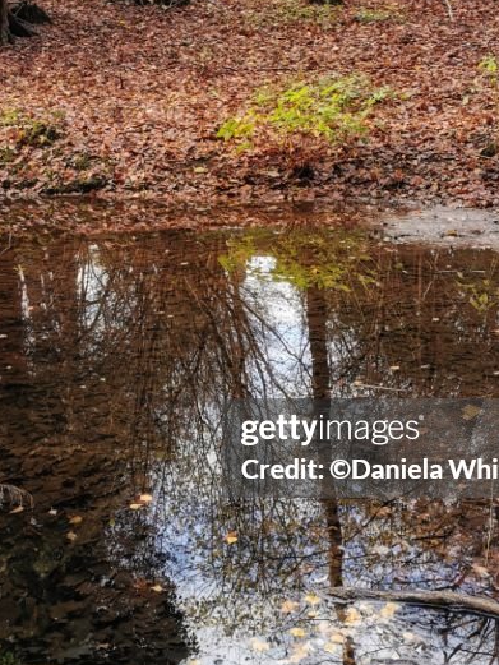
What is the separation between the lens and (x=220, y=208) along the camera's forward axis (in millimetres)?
10208

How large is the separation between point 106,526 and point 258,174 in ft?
23.8

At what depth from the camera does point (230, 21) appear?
59.7 feet

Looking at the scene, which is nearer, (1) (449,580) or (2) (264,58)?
(1) (449,580)

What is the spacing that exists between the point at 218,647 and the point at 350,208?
7.17 metres

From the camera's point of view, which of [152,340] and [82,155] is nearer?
[152,340]

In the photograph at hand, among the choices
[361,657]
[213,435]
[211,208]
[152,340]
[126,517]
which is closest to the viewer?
[361,657]

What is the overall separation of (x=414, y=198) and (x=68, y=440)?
6.37 metres

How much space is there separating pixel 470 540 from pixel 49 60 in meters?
13.9

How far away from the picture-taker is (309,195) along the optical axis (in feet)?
34.8

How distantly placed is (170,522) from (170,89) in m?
10.8

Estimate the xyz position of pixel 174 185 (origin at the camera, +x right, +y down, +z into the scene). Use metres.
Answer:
(-0.94, -1.83, 10.79)

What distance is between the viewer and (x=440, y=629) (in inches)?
142

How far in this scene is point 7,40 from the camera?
1677cm

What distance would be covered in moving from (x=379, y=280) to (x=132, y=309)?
7.18ft

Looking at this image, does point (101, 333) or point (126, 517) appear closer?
point (126, 517)

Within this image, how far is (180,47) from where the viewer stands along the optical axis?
1647 centimetres

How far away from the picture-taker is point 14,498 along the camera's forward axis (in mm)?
4529

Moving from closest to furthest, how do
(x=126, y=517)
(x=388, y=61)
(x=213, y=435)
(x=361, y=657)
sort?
(x=361, y=657) < (x=126, y=517) < (x=213, y=435) < (x=388, y=61)

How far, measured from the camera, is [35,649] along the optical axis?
356cm

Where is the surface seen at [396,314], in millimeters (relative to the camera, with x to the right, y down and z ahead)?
(1158, -148, 6946)

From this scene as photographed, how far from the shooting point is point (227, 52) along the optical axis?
633 inches

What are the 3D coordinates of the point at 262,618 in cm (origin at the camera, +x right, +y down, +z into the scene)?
(5, 115, 372)
